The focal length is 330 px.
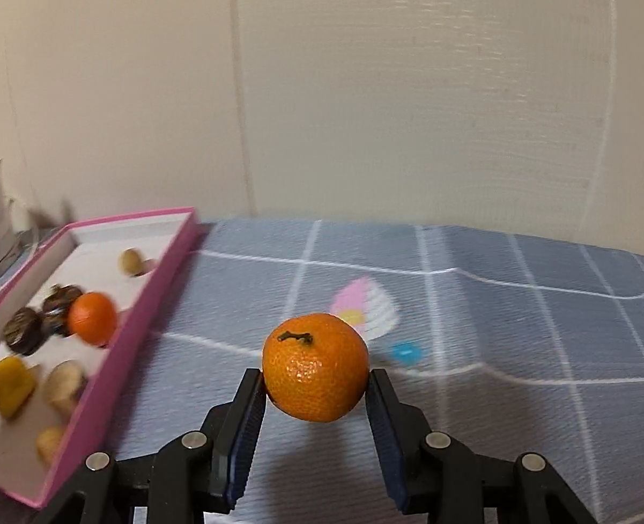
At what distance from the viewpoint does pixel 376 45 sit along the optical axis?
25.5 cm

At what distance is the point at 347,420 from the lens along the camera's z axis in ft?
0.504

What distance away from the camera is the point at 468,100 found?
0.889 ft

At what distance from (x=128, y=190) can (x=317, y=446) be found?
0.378 m

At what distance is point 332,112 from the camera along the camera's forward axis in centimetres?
29.8

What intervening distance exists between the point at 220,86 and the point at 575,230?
0.434 metres

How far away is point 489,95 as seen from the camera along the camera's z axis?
264 millimetres

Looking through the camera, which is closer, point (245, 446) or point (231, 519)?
point (245, 446)

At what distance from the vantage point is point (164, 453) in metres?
0.064

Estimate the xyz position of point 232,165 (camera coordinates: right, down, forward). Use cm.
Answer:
(-9.6, -10.5, 34.0)

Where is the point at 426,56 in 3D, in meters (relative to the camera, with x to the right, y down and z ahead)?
(0.096, -0.192, 0.254)

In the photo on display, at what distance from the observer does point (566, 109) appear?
0.250 meters

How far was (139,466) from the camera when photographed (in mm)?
63

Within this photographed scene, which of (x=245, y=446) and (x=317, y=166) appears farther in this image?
(x=317, y=166)

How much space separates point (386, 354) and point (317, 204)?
0.676ft

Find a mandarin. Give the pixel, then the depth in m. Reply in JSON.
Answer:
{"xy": [315, 368], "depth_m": 0.102}

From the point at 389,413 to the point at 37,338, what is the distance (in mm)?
268

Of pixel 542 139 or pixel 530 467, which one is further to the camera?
pixel 542 139
